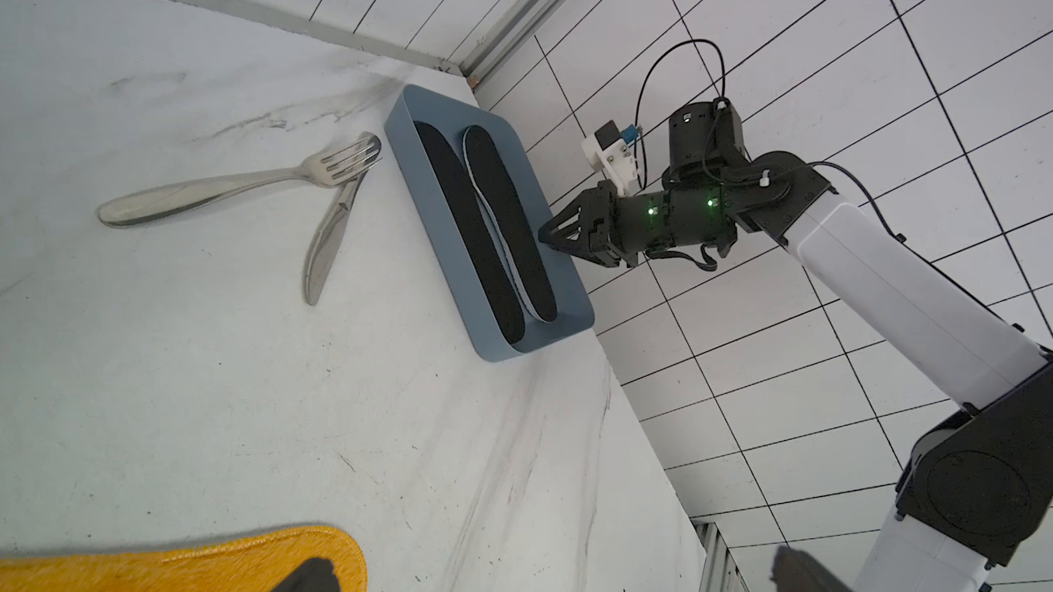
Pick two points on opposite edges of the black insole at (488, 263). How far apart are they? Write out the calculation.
Physical span ≈ 22.7 cm
Endpoints: (431, 125), (520, 339)
Apparent span = √((520 - 431)² + (339 - 125)²) = 232 px
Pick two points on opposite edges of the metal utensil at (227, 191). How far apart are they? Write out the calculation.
Physical span ≈ 20.9 cm
Endpoints: (104, 223), (379, 152)
Apparent span = √((379 - 104)² + (223 - 152)²) = 284 px
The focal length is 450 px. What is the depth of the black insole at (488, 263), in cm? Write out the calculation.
Depth = focal length × physical span / apparent span = 450 × 22.7 / 232 = 44.0 cm
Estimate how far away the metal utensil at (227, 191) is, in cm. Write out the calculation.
Depth = focal length × physical span / apparent span = 450 × 20.9 / 284 = 33.1 cm
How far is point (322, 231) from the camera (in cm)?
33.7
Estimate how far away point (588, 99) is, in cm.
58.4
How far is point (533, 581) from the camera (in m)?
0.37
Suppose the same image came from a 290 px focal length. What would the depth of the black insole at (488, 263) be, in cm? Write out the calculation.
Depth = focal length × physical span / apparent span = 290 × 22.7 / 232 = 28.4 cm
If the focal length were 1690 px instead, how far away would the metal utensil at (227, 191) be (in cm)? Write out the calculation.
Depth = focal length × physical span / apparent span = 1690 × 20.9 / 284 = 124.4 cm
